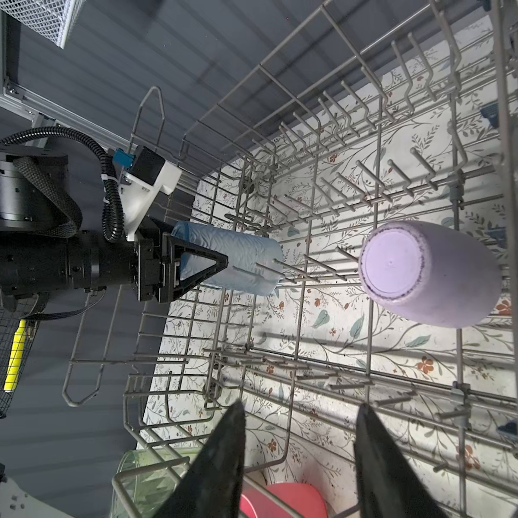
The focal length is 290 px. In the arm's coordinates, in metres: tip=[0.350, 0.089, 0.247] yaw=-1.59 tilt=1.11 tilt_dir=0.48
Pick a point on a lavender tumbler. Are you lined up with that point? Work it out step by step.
Lavender tumbler: at (431, 274)
Going straight down, the gripper lands at: (303, 419)
Offset right in the image ≈ 0.020 m
Offset up in the image ≈ 0.068 m
Image right, in the arm's axes = (cos(yaw), sin(yaw)) = (cos(-1.59), sin(-1.59)) = (-0.019, -1.000)
Image up, in the arm's axes = (-sin(yaw), cos(yaw)) = (1.000, -0.019)
Move = offset right × image right + offset up × image up = 0.020 × (-0.019, -1.000) + 0.068 × (1.000, -0.019) = (0.068, -0.021) m
Goal = tip + move = (0.350, 0.089) + (0.068, -0.021) = (0.418, 0.068) m
Distance to move = √(0.068² + (-0.021)²) = 0.071 m
Lined up (within 0.02 m)? 0.071 ≥ 0.02, so no
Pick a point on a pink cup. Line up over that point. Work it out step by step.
Pink cup: at (301, 497)
Going straight down, the gripper lands at: (303, 419)
Offset right in the image ≈ -0.196 m
Offset up in the image ≈ -0.085 m
Image right, in the arm's axes = (cos(yaw), sin(yaw)) = (cos(-1.59), sin(-1.59)) = (-0.019, -1.000)
Image up, in the arm's axes = (-sin(yaw), cos(yaw)) = (1.000, -0.019)
Move = offset right × image right + offset up × image up = -0.196 × (-0.019, -1.000) + (-0.085) × (1.000, -0.019) = (-0.081, 0.198) m
Goal = tip + move = (0.350, 0.089) + (-0.081, 0.198) = (0.269, 0.287) m
Distance to move = √((-0.081)² + 0.198²) = 0.214 m
Lined up before moving (within 0.02 m)? 0.214 ≥ 0.02, so no
